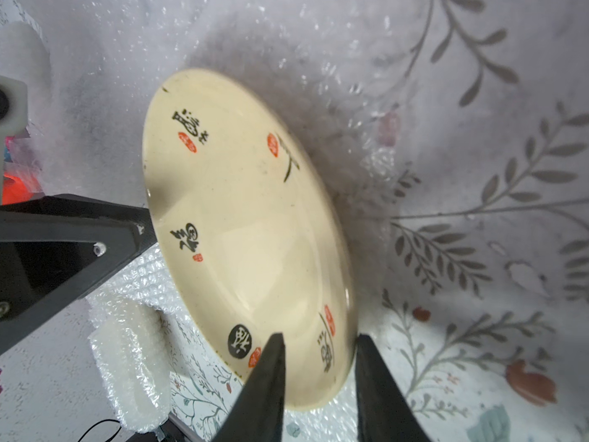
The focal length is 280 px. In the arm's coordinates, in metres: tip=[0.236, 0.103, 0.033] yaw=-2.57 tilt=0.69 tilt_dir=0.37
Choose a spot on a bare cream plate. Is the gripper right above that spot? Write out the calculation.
Bare cream plate: at (248, 234)
Where the gripper would land: (363, 307)
Gap right in the image ≈ -0.067 m
Gap up in the image ≈ 0.011 m
Image right, in the arm's axes = (cos(yaw), sin(yaw)) = (cos(-2.57), sin(-2.57)) = (-0.841, -0.541)
Image up, in the arm's axes = (-sin(yaw), cos(yaw)) = (0.541, -0.841)
Move = gap right × image right + gap up × image up = -0.067 × (-0.841, -0.541) + 0.011 × (0.541, -0.841) = (0.062, 0.027) m
Target = tip + move = (0.236, 0.103) + (0.062, 0.027) = (0.298, 0.130) m
Distance to move = √(0.062² + 0.027²) = 0.068 m
Lined up (within 0.02 m)? 0.068 ≥ 0.02, so no
